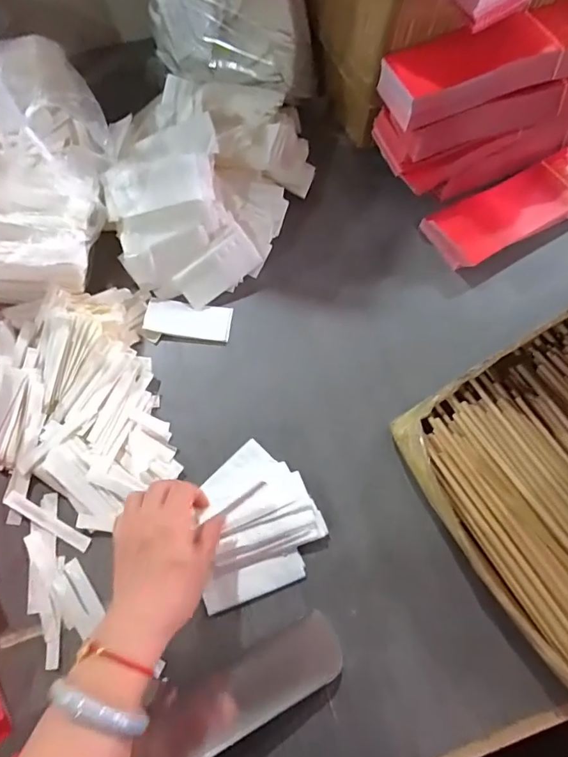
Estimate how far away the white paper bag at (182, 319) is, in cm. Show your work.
Edges: (144, 315), (231, 326)
Physical span ≈ 9.8 cm
Span in the image = √((231 − 144)² + (326 − 315)²) = 88 px
Focal length ≈ 480 px
Distance from the camera = focal length × physical span / span in the image = 480 × 9.8 / 88 = 53.5 cm
